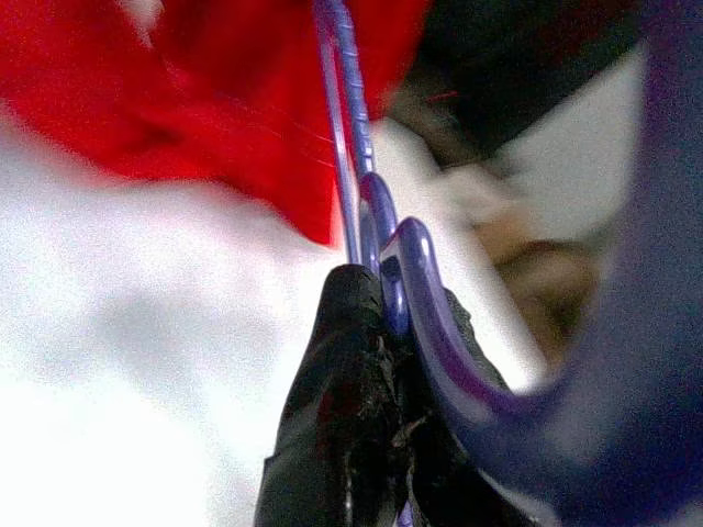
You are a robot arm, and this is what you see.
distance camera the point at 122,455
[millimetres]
139mm
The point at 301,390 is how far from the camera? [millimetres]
65mm
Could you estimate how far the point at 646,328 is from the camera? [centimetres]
6.0cm
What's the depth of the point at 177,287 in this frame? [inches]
7.6in
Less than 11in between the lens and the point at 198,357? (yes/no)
yes
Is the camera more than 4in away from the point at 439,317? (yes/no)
no
